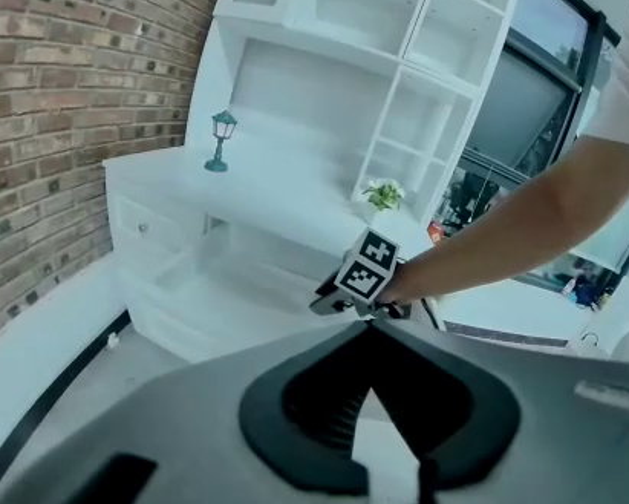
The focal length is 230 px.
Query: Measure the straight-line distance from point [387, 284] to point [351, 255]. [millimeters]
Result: Around 76 millimetres.
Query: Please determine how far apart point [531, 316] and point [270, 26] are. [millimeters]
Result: Just about 2329 millimetres.
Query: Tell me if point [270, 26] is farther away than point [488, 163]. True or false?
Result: false
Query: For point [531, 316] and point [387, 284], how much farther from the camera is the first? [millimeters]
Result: Approximately 944 millimetres.
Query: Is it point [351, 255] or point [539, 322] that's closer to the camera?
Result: Point [351, 255] is closest.
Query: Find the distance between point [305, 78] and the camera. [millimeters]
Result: I'd estimate 850 millimetres.
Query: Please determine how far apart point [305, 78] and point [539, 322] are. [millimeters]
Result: approx 2263 millimetres
